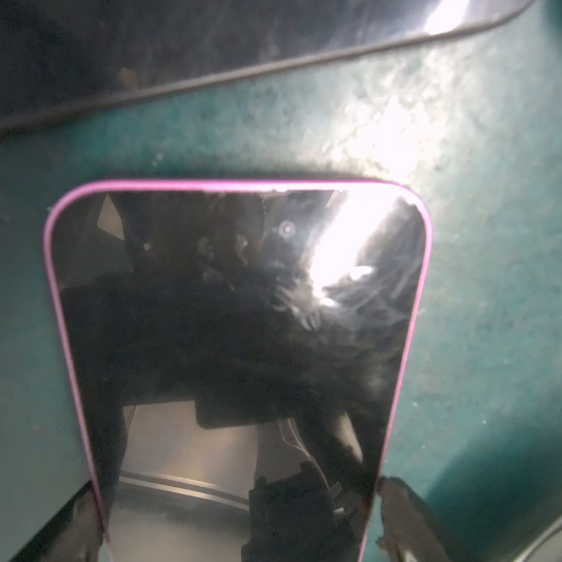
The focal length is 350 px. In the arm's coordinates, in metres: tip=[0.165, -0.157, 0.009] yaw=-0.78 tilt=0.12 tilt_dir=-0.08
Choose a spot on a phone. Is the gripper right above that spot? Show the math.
Phone: at (235, 295)
Where the gripper would land: (240, 508)
Offset right in the picture ~ -0.001 m
Offset up in the picture ~ 0.058 m
Picture right, in the arm's axes = (cos(yaw), sin(yaw)) = (cos(-0.78), sin(-0.78)) = (0.711, -0.703)
Picture up, in the arm's axes = (-sin(yaw), cos(yaw)) = (0.703, 0.711)
Move = offset right * picture right + offset up * picture up = -0.001 * (0.711, -0.703) + 0.058 * (0.703, 0.711) = (0.040, 0.042) m
Target = tip + move = (0.165, -0.157) + (0.040, 0.042) = (0.205, -0.115) m
Distance to move = sqrt(0.040**2 + 0.042**2) = 0.058 m
Lined up (within 0.02 m)? 0.058 >= 0.02, so no
